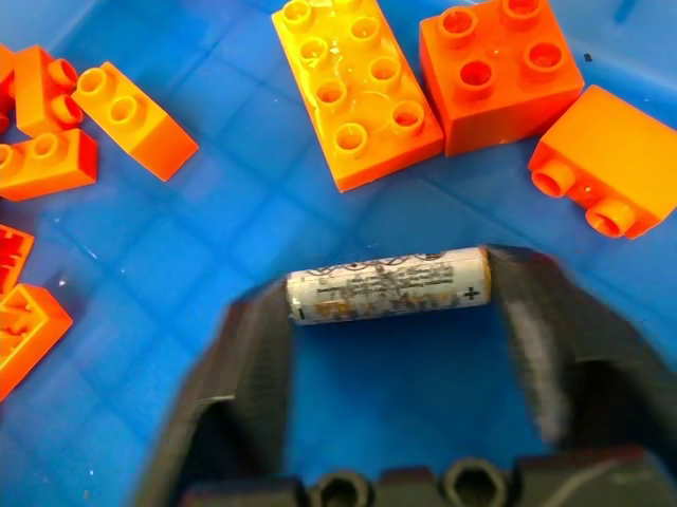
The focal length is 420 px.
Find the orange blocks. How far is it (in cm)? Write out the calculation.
Position in the image: (358, 91)
Endpoints: (304, 102), (406, 62)
Apparent size = √((406 - 304)² + (102 - 62)²) = 110 px
True size ≈ 2.9 cm
Depth = focal length · true size / apparent size = 420 · 2.9 / 110 = 11.1 cm
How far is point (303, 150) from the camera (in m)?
0.124
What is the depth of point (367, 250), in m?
0.112
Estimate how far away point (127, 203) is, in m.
0.133
